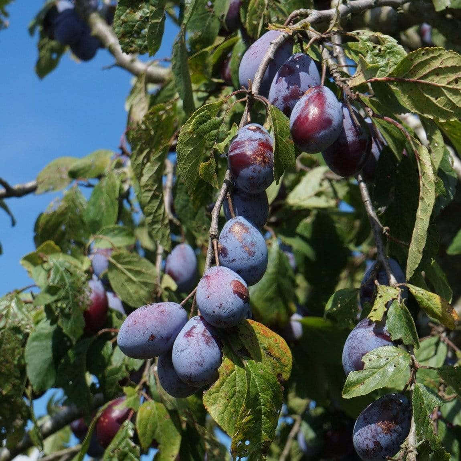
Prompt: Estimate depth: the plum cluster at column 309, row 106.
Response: 53.4 centimetres

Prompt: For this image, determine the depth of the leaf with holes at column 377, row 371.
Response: 51.3 centimetres

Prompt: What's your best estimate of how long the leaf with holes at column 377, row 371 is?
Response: 4.4 centimetres

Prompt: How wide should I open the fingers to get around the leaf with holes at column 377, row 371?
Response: 2.2 centimetres

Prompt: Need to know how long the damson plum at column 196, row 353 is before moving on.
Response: 3.9 centimetres

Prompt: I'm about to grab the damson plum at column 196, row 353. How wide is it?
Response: 2.7 centimetres

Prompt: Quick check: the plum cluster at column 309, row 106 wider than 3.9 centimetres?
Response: yes

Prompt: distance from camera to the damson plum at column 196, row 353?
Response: 49.1 centimetres

